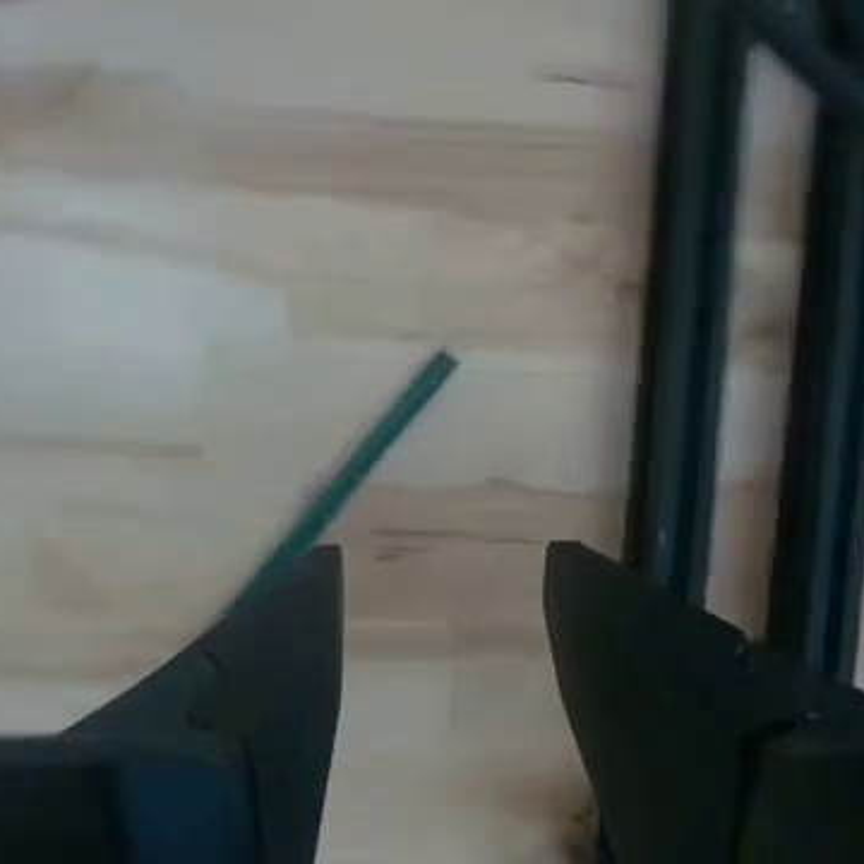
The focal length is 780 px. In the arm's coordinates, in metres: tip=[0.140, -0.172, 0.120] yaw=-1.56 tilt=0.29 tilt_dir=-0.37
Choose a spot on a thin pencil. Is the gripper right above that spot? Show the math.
Thin pencil: at (370, 454)
Spot straight below the gripper: (355, 456)
Error right in the picture: about 0.004 m
Error up in the picture: about 0.001 m
Picture right, in the arm's axes = (cos(yaw), sin(yaw)) = (cos(-1.56), sin(-1.56)) = (0.011, -1.000)
Picture up, in the arm's axes = (-sin(yaw), cos(yaw)) = (1.000, 0.011)
Move = error right * picture right + error up * picture up = 0.004 * (0.011, -1.000) + 0.001 * (1.000, 0.011) = (0.001, -0.004) m
Goal = tip + move = (0.140, -0.172) + (0.001, -0.004) = (0.141, -0.176) m
Distance to move = sqrt(0.001^2 + (-0.004)^2) = 0.004 m
Lined up (within 0.02 m)? 0.004 < 0.02, so yes
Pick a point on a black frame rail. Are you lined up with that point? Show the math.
Black frame rail: at (694, 313)
Spot straight below the gripper: (355, 456)
Error right in the picture: about 0.107 m
Error up in the picture: about 0.047 m
Picture right, in the arm's axes = (cos(yaw), sin(yaw)) = (cos(-1.56), sin(-1.56)) = (0.011, -1.000)
Picture up, in the arm's axes = (-sin(yaw), cos(yaw)) = (1.000, 0.011)
Move = error right * picture right + error up * picture up = 0.107 * (0.011, -1.000) + 0.047 * (1.000, 0.011) = (0.048, -0.106) m
Goal = tip + move = (0.140, -0.172) + (0.048, -0.106) = (0.188, -0.278) m
Distance to move = sqrt(0.048^2 + (-0.106)^2) = 0.116 m
Lined up (within 0.02 m)? 0.116 >= 0.02, so no
